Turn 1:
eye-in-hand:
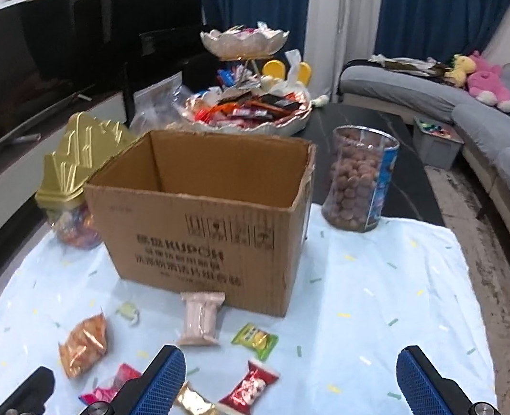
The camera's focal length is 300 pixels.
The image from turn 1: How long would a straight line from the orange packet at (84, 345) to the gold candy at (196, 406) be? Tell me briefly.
Roughly 140 millimeters in a straight line.
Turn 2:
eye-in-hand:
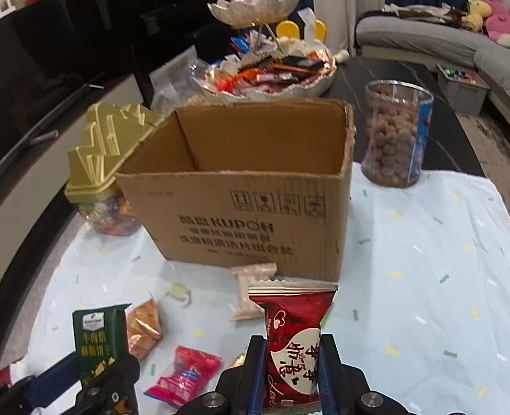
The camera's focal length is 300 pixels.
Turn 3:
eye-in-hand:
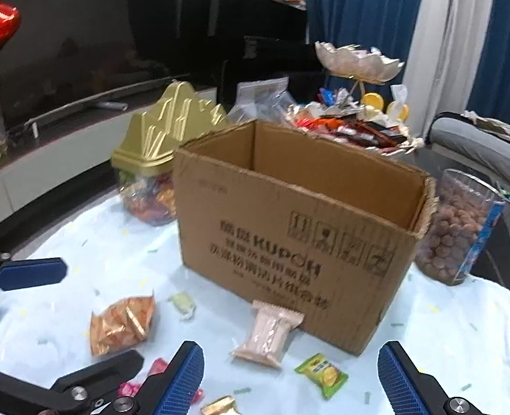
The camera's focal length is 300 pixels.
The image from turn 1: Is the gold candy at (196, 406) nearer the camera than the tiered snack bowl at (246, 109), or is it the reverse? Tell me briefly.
The gold candy is in front.
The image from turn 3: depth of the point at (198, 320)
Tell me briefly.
It's roughly 284 millimeters from the lens.
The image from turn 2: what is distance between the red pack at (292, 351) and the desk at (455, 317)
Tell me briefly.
257 millimeters
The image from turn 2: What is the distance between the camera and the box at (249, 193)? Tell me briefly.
Estimated at 250 millimeters.
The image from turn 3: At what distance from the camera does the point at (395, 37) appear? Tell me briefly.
The depth is 1996 millimeters.
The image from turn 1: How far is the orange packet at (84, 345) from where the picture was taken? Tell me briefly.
256 millimeters, roughly.
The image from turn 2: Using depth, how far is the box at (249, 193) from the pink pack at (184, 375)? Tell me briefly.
181 millimeters
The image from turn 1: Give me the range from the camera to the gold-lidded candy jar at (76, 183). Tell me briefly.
It's 382 millimeters away.
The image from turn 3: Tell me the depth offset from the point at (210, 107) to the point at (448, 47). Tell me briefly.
Depth difference is 1325 millimeters.
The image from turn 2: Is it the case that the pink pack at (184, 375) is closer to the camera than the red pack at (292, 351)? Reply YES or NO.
NO
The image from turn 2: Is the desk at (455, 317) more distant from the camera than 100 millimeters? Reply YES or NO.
YES
